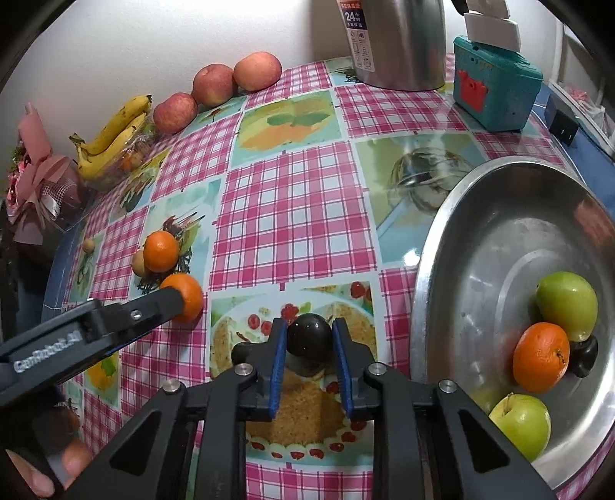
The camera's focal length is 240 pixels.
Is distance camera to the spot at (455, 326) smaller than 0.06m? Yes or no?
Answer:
No
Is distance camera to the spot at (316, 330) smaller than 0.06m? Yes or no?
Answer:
No
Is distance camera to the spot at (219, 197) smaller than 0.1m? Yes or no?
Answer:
No
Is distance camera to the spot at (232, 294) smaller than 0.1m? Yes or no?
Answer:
No
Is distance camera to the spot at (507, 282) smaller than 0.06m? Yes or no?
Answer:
No
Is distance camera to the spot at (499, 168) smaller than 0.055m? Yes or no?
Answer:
No
